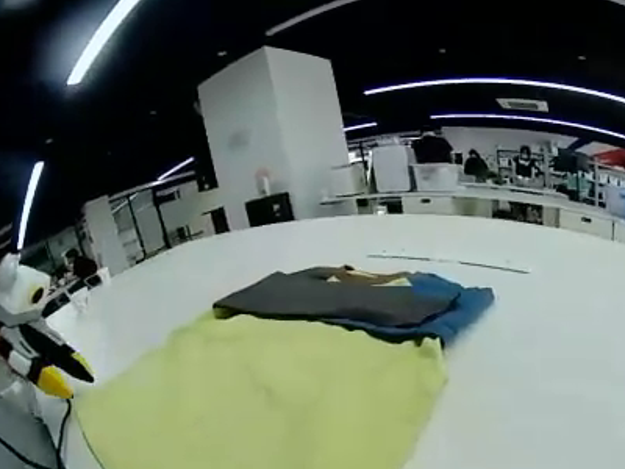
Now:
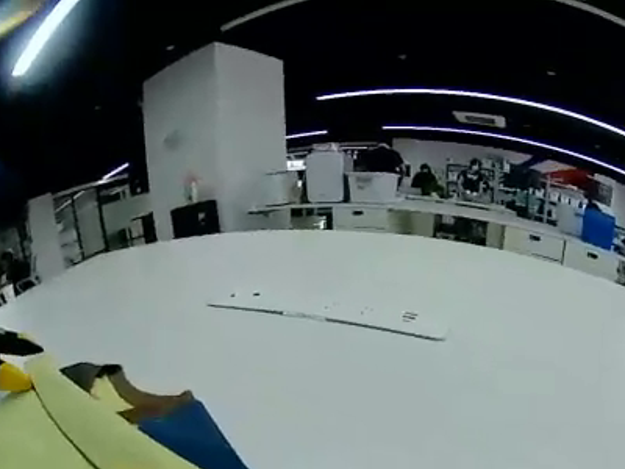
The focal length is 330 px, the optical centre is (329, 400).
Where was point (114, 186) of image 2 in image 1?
[170, 187]
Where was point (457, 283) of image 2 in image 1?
[529, 248]
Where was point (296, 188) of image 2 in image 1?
[364, 180]
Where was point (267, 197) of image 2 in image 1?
[338, 189]
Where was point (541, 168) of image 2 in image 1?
[587, 150]
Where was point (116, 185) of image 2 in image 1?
[172, 185]
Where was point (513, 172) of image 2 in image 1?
[561, 156]
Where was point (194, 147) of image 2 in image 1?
[261, 144]
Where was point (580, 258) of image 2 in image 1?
out of view
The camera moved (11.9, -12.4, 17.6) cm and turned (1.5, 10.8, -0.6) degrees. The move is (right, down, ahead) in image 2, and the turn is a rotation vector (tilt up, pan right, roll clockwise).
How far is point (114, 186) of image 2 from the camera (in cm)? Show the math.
Match in image 1: (170, 187)
Lens distortion: too large to triangulate
Estimated depth ≈ 406.7 cm
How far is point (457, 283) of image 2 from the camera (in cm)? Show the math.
Match in image 1: (529, 248)
Lens distortion: too large to triangulate
Estimated depth ≈ 43.3 cm
